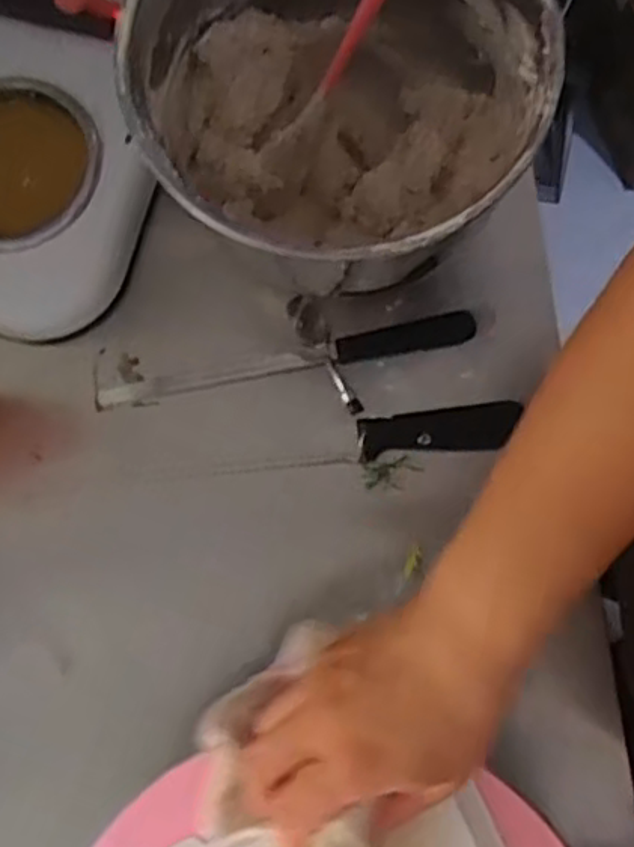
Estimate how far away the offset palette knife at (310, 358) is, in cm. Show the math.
Edge pixels: (95, 383), (471, 339)
Real span across the line of sight ≈ 27.3 cm
Span in pixels = √((471 − 95)² + (383 − 339)²) = 379 px
Focal length ≈ 860 px
Depth = focal length × real span ÷ span in pixels = 860 × 27.3 ÷ 379 = 61.9 cm
